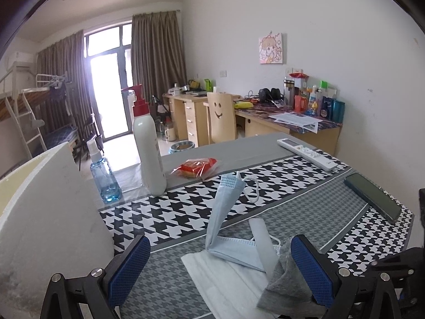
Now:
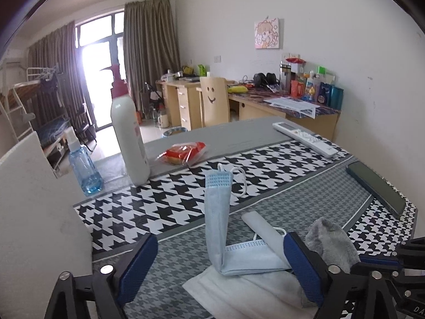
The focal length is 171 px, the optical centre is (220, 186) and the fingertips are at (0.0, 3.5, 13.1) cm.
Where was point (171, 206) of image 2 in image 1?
[187, 214]
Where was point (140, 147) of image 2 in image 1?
[159, 162]
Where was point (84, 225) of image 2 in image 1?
[107, 230]
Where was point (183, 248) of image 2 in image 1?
[200, 249]
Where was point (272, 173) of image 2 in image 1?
[276, 186]
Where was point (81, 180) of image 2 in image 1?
[101, 188]
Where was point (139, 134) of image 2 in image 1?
[158, 149]
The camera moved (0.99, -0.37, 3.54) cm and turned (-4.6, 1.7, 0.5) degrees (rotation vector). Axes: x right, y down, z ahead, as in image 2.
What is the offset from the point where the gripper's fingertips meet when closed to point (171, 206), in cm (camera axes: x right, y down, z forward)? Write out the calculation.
Same point in image 1: (187, 214)
Lens distortion: too large to triangulate
Depth by eye: about 23.1 cm
Right of the camera: about -6.9 cm
Down from the camera: about 2.8 cm
From the fingertips = (right, down, depth) - fingertips = (-6.9, 2.8, 23.1) - (0.0, 3.5, 13.1) = (-6.9, -0.7, 10.0) cm
Between the fingers? no
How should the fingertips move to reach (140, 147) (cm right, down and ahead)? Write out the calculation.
Same point in image 1: (159, 162)
Lens distortion: too large to triangulate
Depth by eye: about 24.0 cm
Right of the camera: about -12.4 cm
Down from the camera: about -6.0 cm
From the fingertips = (right, down, depth) - fingertips = (-12.4, -6.0, 24.0) - (0.0, 3.5, 13.1) = (-12.4, -9.5, 10.9) cm
Between the fingers? no
